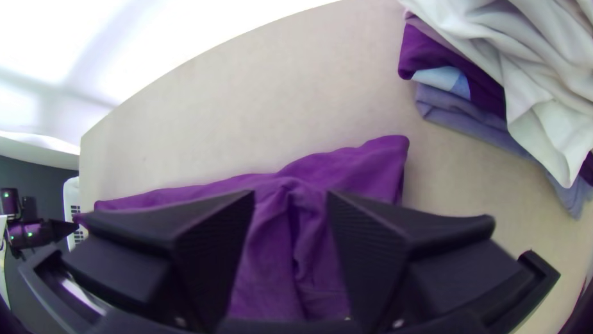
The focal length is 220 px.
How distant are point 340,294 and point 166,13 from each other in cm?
44.8

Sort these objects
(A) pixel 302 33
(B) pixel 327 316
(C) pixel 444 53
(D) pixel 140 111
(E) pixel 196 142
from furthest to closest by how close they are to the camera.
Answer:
(D) pixel 140 111 > (E) pixel 196 142 > (A) pixel 302 33 > (B) pixel 327 316 > (C) pixel 444 53

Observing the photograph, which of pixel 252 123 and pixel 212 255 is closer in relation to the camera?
pixel 212 255

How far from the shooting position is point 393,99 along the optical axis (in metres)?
0.183

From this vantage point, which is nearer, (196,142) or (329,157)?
(329,157)

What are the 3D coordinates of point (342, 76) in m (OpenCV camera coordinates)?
(0.045, -0.088, 0.201)

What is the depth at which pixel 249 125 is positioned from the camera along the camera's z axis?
0.760 ft

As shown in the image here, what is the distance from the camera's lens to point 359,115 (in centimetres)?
19.4

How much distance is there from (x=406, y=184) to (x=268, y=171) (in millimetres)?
131

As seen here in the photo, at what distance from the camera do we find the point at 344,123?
0.649 ft

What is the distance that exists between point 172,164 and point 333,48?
25.2 centimetres

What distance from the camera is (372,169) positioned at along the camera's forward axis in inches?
5.85

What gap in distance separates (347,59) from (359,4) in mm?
81

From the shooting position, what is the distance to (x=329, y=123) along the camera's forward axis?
20.3 centimetres

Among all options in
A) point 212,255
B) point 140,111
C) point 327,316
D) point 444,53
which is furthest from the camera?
point 140,111

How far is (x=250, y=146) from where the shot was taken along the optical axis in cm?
22.9

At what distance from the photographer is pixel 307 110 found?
211mm

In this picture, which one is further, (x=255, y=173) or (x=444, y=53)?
(x=255, y=173)

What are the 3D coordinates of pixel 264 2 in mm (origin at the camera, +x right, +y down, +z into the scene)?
(-45, -227, 243)

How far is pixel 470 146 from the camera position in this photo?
15.6 centimetres

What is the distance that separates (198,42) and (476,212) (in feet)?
1.403

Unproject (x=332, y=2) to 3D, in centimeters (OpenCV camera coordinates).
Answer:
(4.5, -19.4, 20.7)

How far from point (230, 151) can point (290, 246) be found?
0.128 meters
